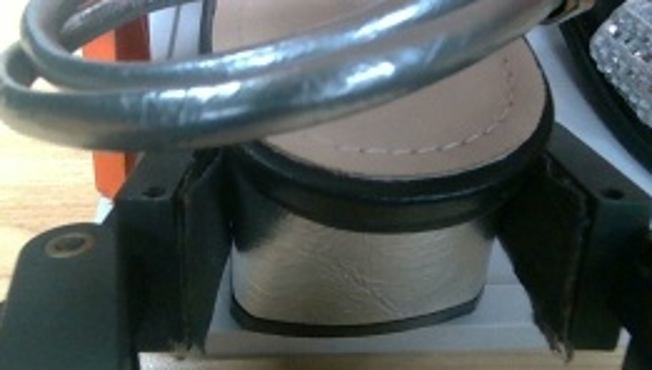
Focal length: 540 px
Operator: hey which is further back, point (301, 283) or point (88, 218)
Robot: point (88, 218)
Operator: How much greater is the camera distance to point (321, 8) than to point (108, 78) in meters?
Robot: 0.028 metres
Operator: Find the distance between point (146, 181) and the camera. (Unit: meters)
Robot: 0.076 metres
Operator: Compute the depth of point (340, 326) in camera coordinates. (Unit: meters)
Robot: 0.095 metres
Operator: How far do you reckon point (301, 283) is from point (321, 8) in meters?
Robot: 0.044 metres
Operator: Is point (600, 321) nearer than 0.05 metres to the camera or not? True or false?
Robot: false
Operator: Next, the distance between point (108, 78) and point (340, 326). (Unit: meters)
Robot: 0.058 metres
